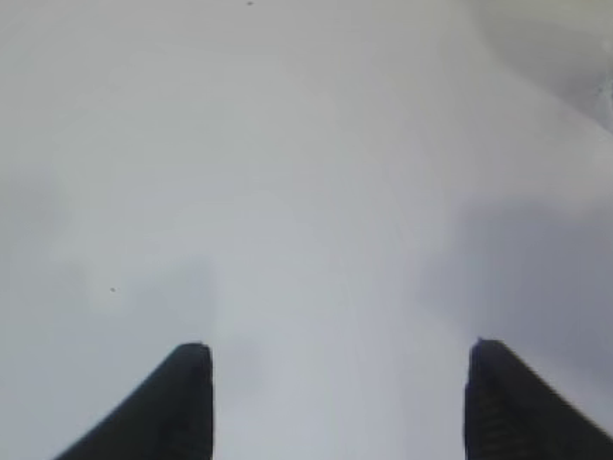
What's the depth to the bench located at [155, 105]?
The scene depth at the bench located at [155, 105] is 34.7 centimetres.

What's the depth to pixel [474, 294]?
The scene depth at pixel [474, 294] is 29.8 centimetres.

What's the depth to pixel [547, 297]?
The scene depth at pixel [547, 297] is 29.3 centimetres.

